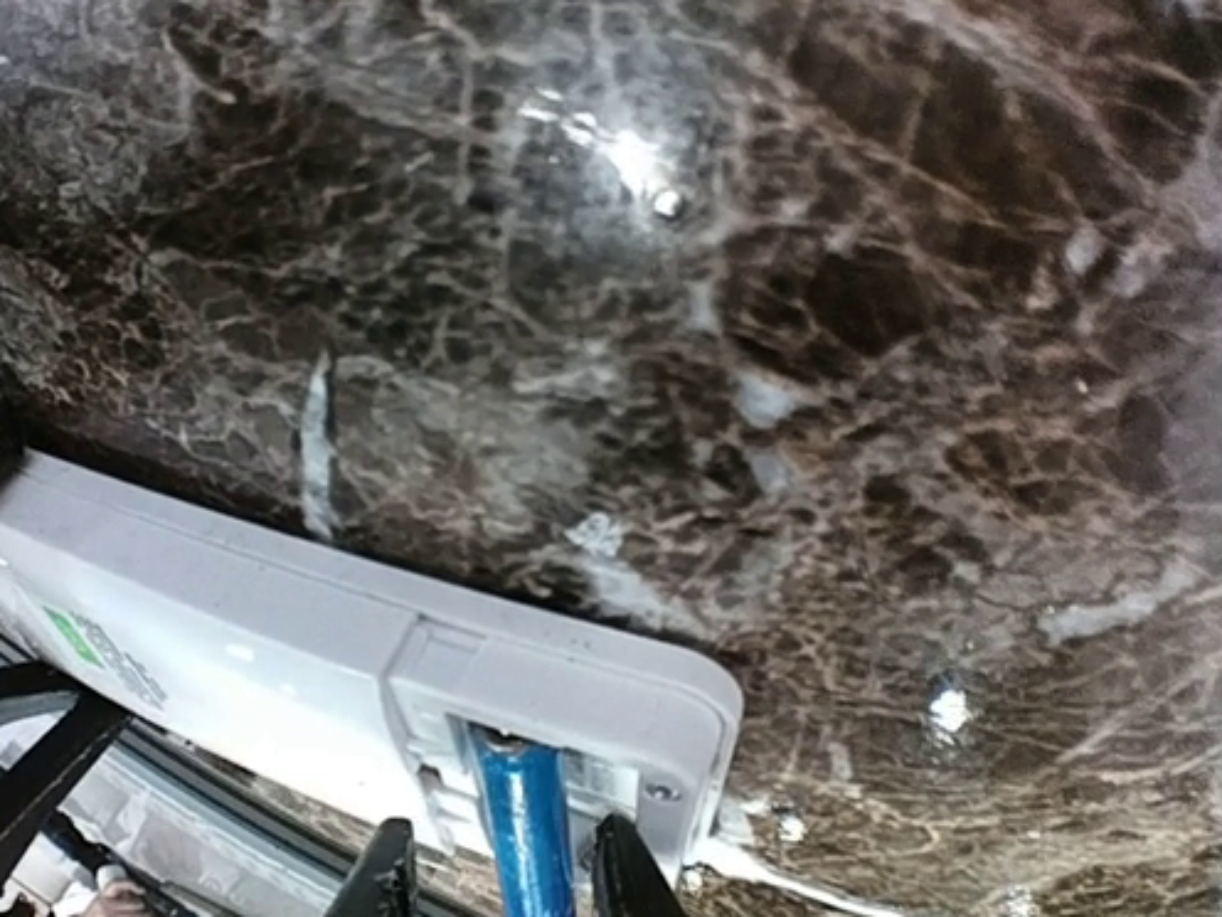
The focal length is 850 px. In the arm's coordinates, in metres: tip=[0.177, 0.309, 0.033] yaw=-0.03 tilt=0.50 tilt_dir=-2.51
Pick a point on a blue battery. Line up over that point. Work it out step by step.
Blue battery: pixel (521, 772)
Spot straight below the gripper: (508, 845)
Error right in the image ≈ 0.000 m
Error up in the image ≈ 0.014 m
Image right, in the arm's axes = (cos(yaw), sin(yaw)) = (cos(-0.03), sin(-0.03)) = (1.000, -0.030)
Image up, in the arm's axes = (-sin(yaw), cos(yaw)) = (0.030, 1.000)
Move = error right × image right + error up × image up = 0.000 × (1.000, -0.030) + 0.014 × (0.030, 1.000) = (0.000, 0.014) m
Goal = tip + move = (0.177, 0.309) + (0.000, 0.014) = (0.177, 0.323) m
Length of the move = √(0.000² + 0.014²) = 0.014 m
Lined up before the move (within 0.02 m)? 0.014 < 0.02, so yes
